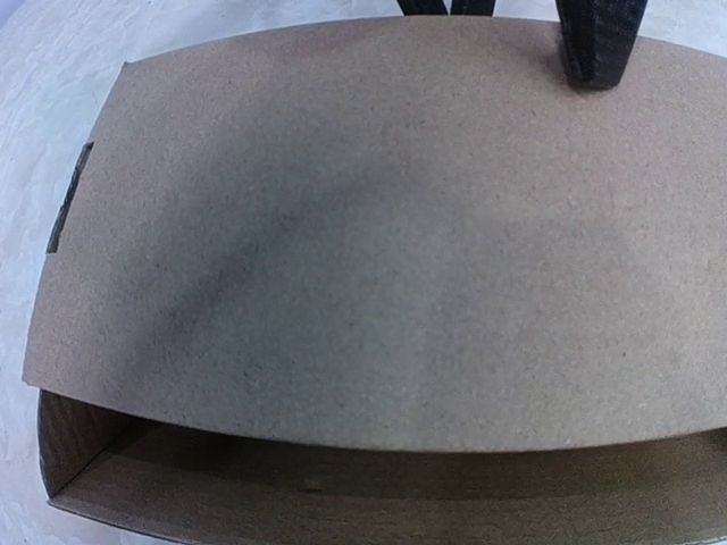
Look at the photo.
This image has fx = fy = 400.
Give me the range from the camera to the box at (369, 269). I need it in inches. Round it.
2

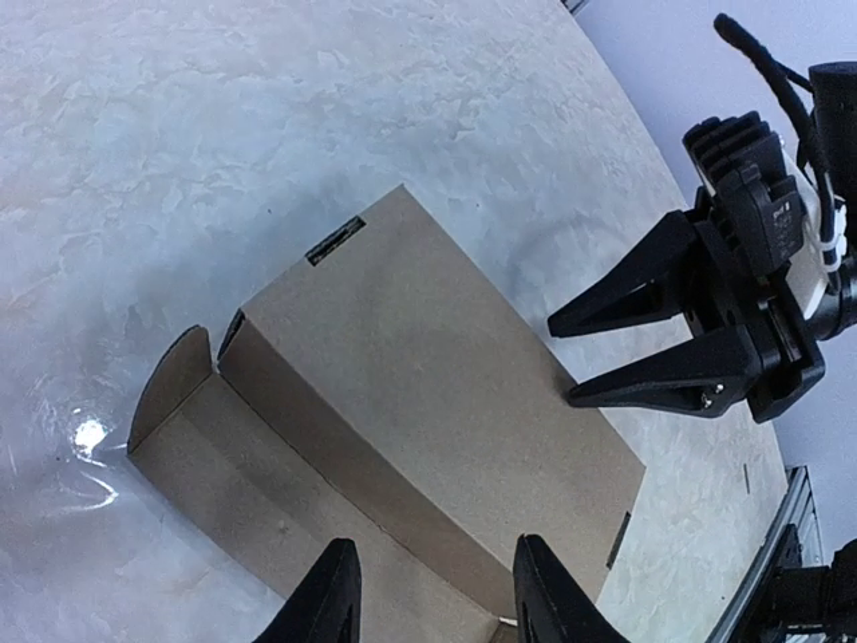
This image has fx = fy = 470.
Give me the range from the camera to the box at (382, 355). I need it in inches. Round it.
6

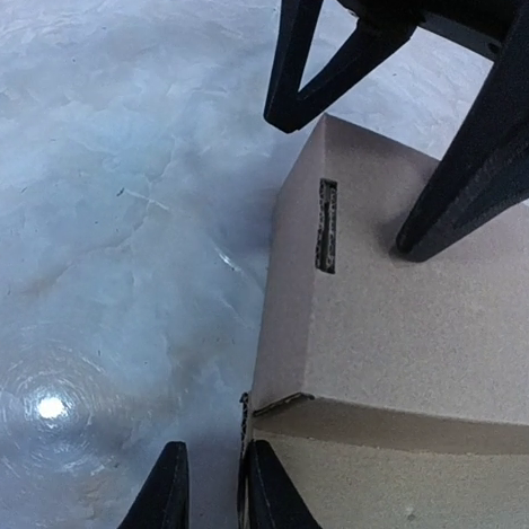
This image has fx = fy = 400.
Give me the range from the camera to the box at (410, 399). I need it in inches. Round it.
3

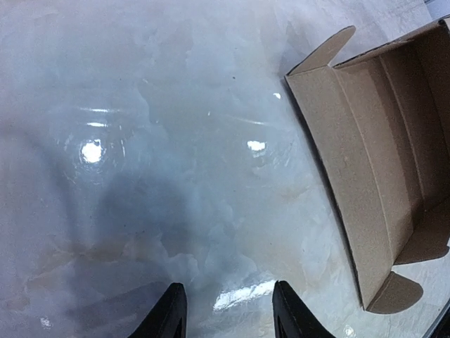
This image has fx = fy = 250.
Give me the range from the camera to the box at (375, 109). I need it in inches. Round it.
7

